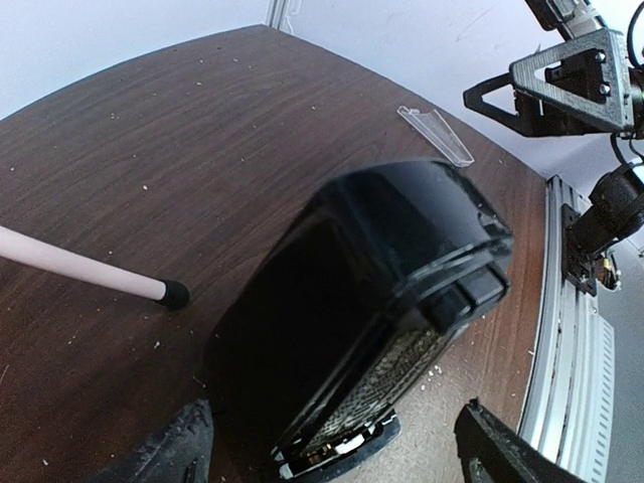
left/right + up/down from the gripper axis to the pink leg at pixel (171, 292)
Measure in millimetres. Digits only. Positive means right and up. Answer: -113, -29
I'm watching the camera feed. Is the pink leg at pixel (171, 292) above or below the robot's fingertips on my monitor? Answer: above
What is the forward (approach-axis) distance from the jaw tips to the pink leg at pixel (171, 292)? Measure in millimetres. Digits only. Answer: 118
